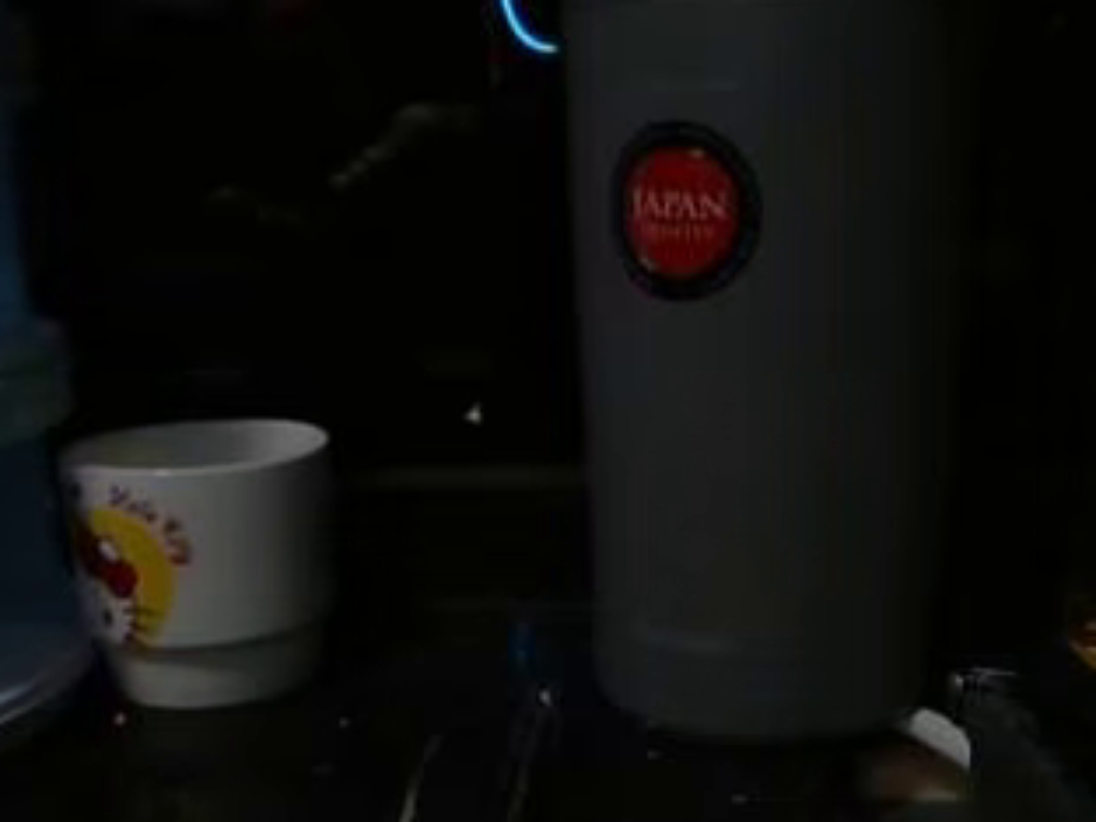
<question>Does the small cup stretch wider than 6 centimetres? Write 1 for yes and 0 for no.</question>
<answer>1</answer>
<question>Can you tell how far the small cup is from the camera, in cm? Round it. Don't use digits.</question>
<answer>forty-four centimetres</answer>
